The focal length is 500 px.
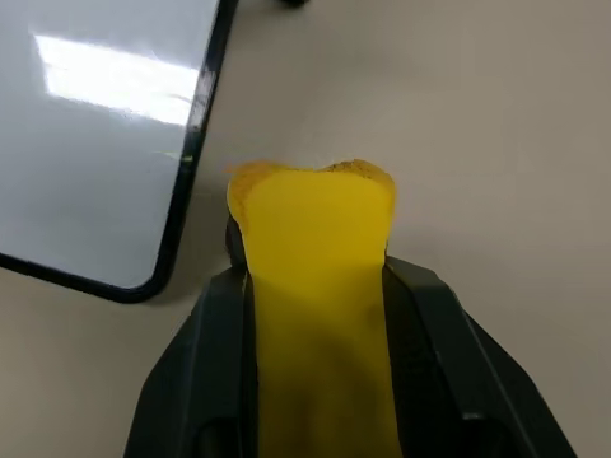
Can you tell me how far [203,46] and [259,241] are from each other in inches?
2.12

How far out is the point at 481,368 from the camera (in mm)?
67

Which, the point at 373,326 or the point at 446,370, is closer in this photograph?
the point at 446,370

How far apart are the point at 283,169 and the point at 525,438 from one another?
5.9 cm

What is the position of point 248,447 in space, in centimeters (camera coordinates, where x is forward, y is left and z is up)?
(6.7, 0.8, -3.0)

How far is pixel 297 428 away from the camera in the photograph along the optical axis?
0.084 meters

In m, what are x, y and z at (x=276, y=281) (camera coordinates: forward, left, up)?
(0.089, 0.005, -0.009)

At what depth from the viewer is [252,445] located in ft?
0.236

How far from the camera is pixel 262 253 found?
0.089 metres

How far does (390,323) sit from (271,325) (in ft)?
0.068

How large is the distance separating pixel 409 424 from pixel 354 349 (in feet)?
0.053

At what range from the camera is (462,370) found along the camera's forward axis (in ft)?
0.218

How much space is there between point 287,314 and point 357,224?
22 millimetres

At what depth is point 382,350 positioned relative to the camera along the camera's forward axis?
0.090 metres

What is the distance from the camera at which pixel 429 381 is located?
0.070 metres

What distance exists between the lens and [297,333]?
0.088 m

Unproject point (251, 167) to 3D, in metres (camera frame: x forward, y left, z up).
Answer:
(0.104, 0.011, 0.013)

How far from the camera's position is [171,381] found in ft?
0.214

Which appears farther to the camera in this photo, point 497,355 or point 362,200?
point 362,200

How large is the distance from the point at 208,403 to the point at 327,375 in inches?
1.19
